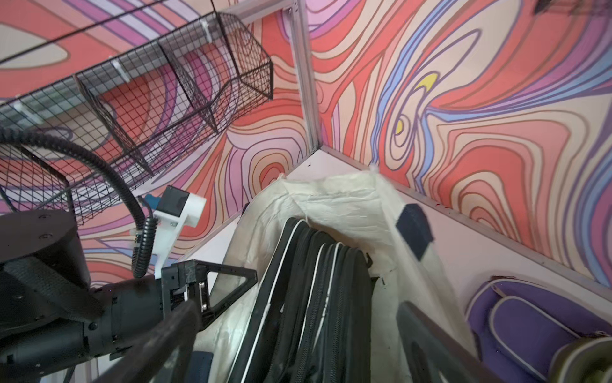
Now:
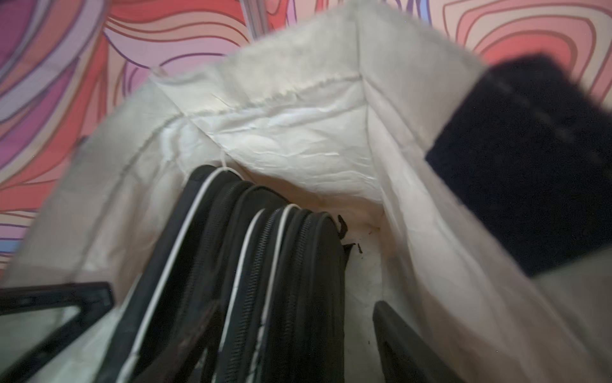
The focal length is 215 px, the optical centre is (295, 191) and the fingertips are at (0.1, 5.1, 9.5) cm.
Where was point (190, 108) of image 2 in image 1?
[294, 191]
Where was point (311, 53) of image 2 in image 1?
[356, 181]
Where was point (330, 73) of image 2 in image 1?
[363, 187]
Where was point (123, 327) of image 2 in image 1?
[263, 291]
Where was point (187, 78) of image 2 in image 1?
[299, 182]
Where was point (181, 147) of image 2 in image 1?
[282, 207]
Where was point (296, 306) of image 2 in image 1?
[344, 289]
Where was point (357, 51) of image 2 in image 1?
[374, 182]
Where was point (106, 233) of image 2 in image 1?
[252, 248]
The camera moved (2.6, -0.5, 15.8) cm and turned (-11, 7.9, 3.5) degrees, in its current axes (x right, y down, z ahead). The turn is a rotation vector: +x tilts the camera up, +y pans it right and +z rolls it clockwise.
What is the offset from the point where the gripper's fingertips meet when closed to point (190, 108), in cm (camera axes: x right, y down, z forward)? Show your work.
Same point in image 1: (294, 191)
Lens distortion: small
Without the rotation = (294, 191) rotated by (11, -7.9, -3.5) degrees = (262, 150)
Shift in x = 262 - 190 = 72 px
Pixels from centre = 262 - 295 = -33 px
Depth = (focal length * move right - pixels from centre * move ahead) / shift = (215 * 2.6 - (-33) * 15.8) / 72 = (559 - (-521.4)) / 72 = 1080.4 / 72 = 15.0 cm
Right of the camera ≈ -7.4 cm
Down from the camera ≈ -5.4 cm
From the fingertips = (right, down, depth) - fingertips = (-7.4, -5.4, 15.0) - (0.1, 5.1, 9.5) = (-7.5, -10.5, 5.5) cm
Between the fingers? no
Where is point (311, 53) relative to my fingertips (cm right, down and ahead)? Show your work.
Same point in image 1: (356, 181)
Lens distortion: small, but non-square pixels can throw off triangulation
Depth by eye ≈ 9.9 cm
Right of the camera ≈ 0.7 cm
Down from the camera ≈ -5.9 cm
From the fingertips = (right, down, depth) - fingertips = (0.7, -5.9, 9.9) - (0.1, 5.1, 9.5) = (0.6, -11.0, 0.4) cm
Between the fingers? no
